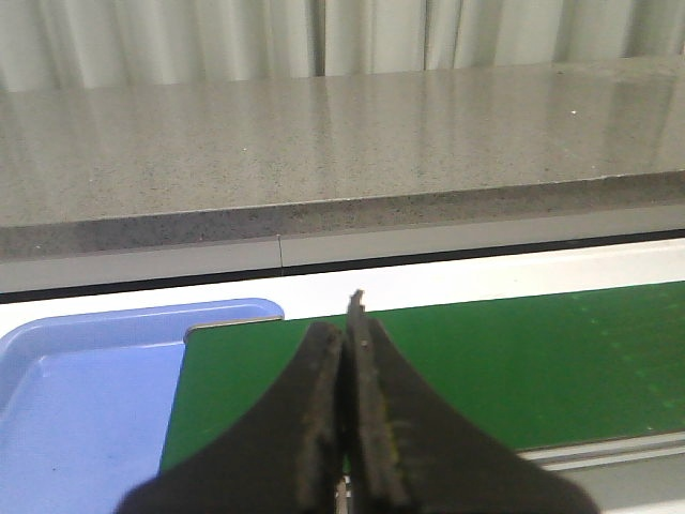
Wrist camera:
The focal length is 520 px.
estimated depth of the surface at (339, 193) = 59.1 cm
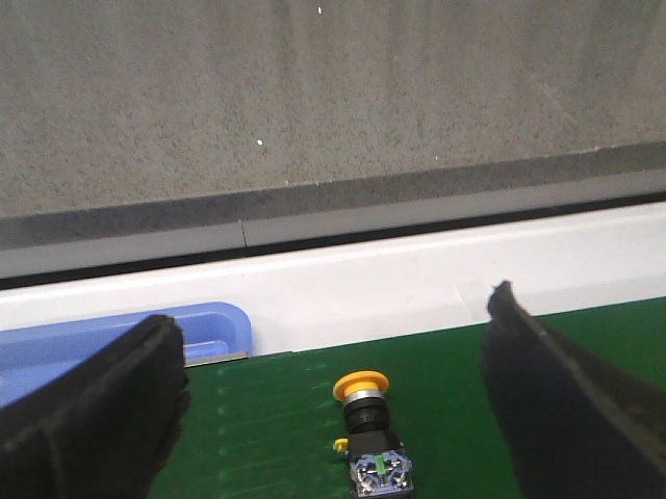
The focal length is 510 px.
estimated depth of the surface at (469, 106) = 60.9 cm
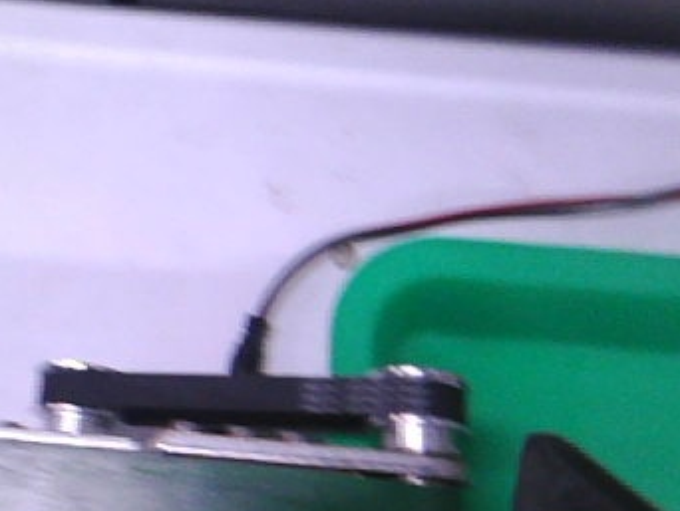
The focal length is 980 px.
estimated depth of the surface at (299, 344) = 32.4 cm
